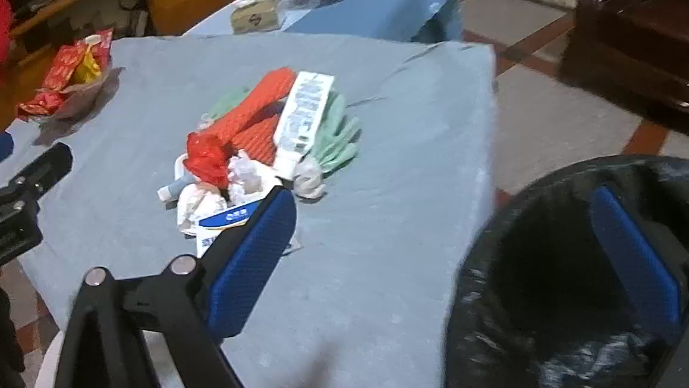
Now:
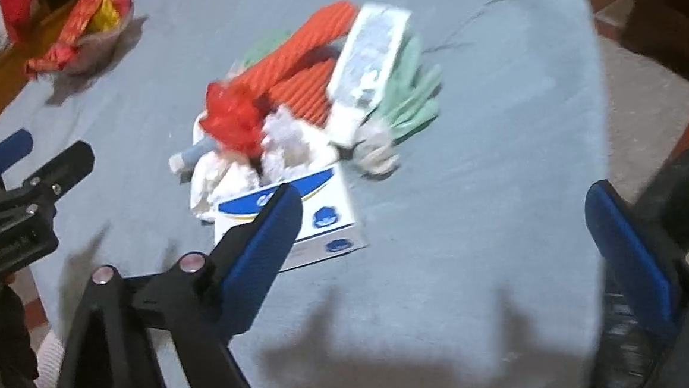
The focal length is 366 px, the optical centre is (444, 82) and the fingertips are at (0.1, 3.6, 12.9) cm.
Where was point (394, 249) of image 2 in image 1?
[321, 249]
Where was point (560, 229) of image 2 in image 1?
[434, 233]
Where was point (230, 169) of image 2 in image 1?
[206, 196]
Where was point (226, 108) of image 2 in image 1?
[201, 152]
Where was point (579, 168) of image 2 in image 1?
[454, 191]
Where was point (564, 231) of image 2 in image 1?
[436, 235]
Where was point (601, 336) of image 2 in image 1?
[453, 306]
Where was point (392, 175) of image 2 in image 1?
[321, 200]
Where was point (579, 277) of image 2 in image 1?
[442, 265]
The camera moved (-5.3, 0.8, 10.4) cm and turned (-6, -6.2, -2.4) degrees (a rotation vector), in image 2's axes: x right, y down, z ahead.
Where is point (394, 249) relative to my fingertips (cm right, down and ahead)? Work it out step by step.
Match in image 1: (321, 249)
Lens distortion: too large to triangulate
Estimated depth: about 22.4 cm
Right of the camera: about -3.3 cm
Down from the camera: about 11.1 cm
Offset = (right, down, depth) - fingertips = (-3.3, 11.1, 22.4) - (0.1, 3.6, 12.9) = (-3.4, 7.5, 9.5) cm
Between the fingers? no
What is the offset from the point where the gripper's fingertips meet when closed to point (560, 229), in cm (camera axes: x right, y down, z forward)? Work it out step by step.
Match in image 1: (434, 233)
Lens distortion: too large to triangulate
Estimated depth: about 20.8 cm
Right of the camera: about 7.3 cm
Down from the camera: about 9.2 cm
Offset = (right, down, depth) - fingertips = (7.3, 9.2, 20.8) - (0.1, 3.6, 12.9) = (7.2, 5.6, 7.9) cm
Between the fingers? no
